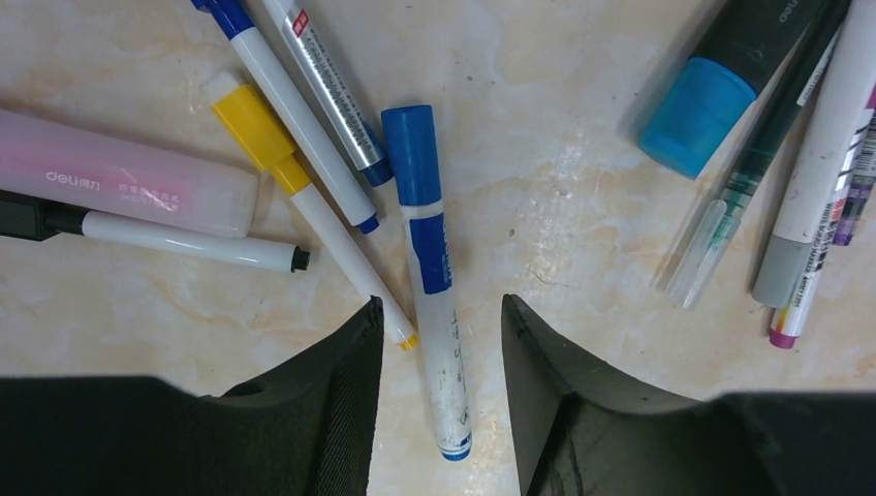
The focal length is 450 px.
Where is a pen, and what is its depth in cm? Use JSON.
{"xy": [242, 111], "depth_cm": 13.4}
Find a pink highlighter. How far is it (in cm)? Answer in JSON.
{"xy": [71, 165], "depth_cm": 13.1}
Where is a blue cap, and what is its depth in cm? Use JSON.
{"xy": [710, 97], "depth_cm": 14.3}
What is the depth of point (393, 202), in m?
0.160
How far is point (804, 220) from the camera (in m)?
0.165
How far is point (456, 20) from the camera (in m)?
0.141
